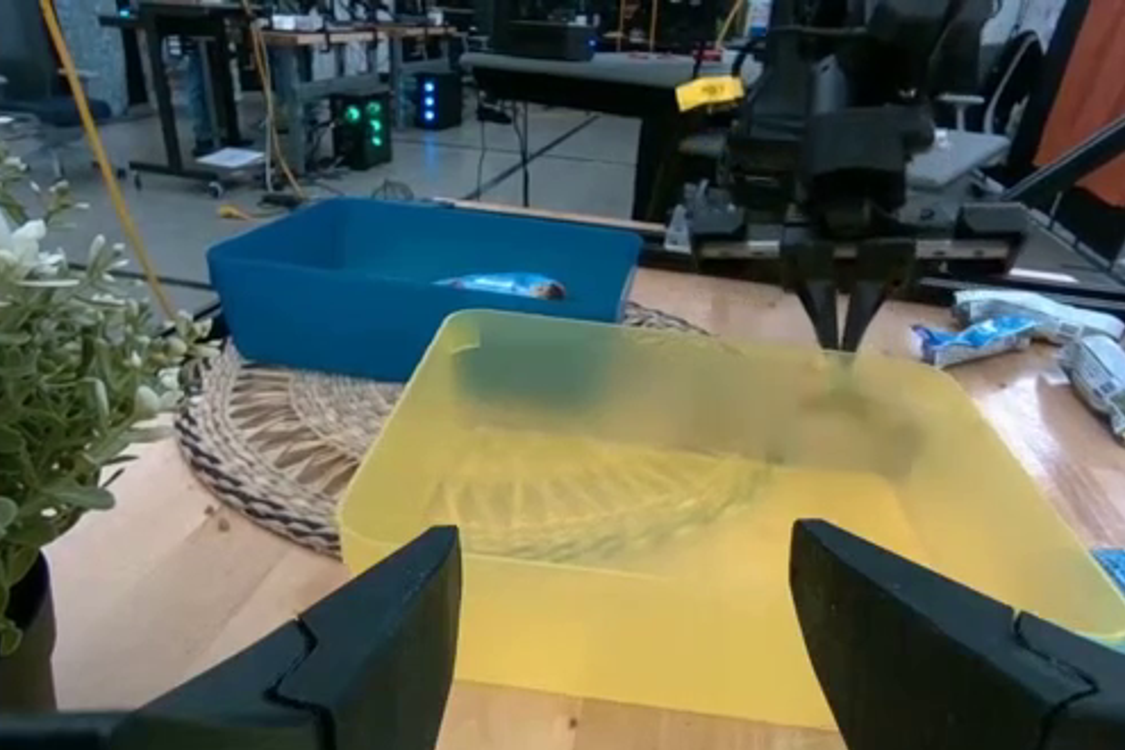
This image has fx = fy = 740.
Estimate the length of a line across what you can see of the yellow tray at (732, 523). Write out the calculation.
Physical size ~ 25.7 cm
Edges: (349, 484), (1101, 571)
Apparent size = sqrt((1101 - 349)**2 + (571 - 484)**2) = 757 px
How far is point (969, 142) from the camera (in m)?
1.214
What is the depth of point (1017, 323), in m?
0.589
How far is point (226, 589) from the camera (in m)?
0.306
